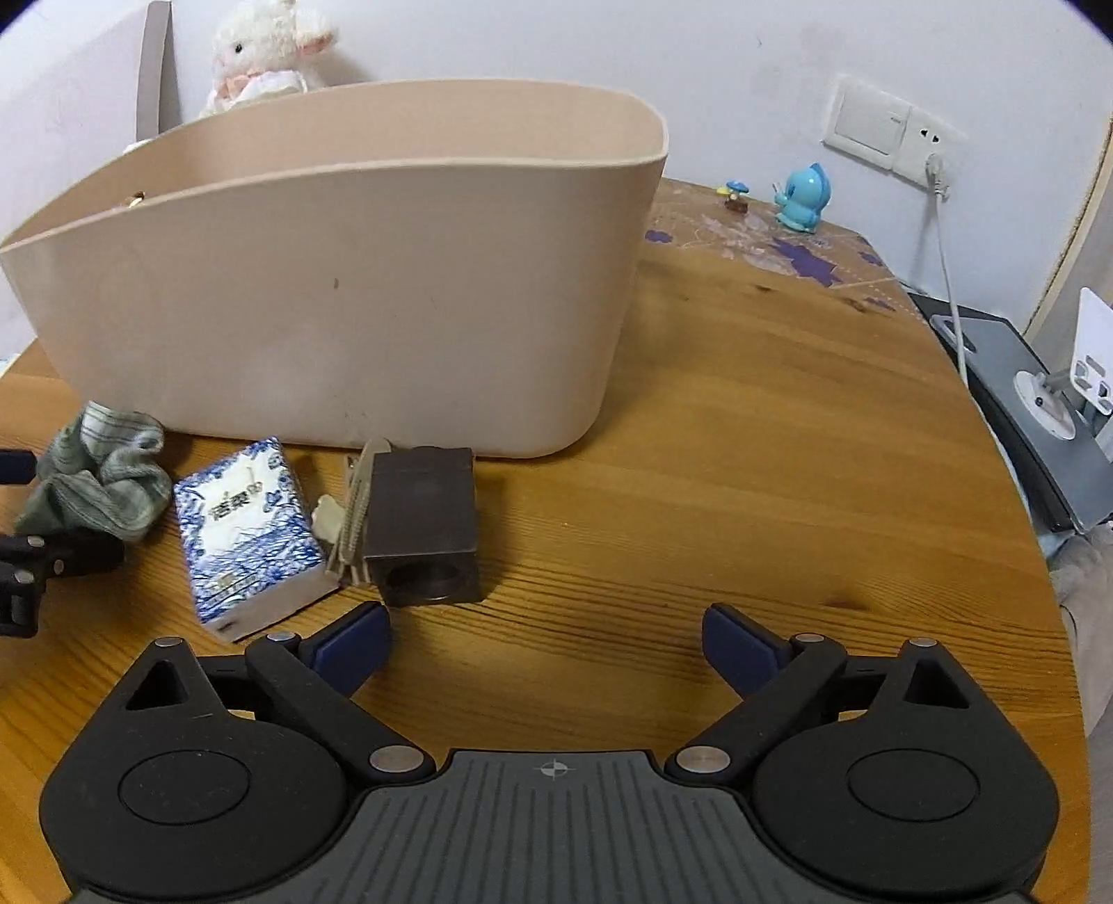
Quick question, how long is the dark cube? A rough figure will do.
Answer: about 2 inches
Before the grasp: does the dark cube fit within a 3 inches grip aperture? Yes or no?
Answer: yes
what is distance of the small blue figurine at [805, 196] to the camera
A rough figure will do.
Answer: about 15 inches
